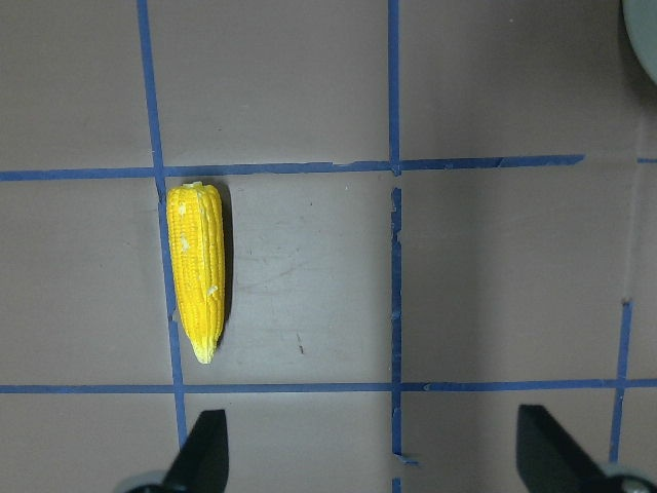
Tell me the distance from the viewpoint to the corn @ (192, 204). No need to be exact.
The depth is 44 centimetres.
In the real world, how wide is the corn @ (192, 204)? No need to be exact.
5 centimetres, roughly.
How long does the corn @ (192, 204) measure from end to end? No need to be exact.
It's about 18 centimetres long.
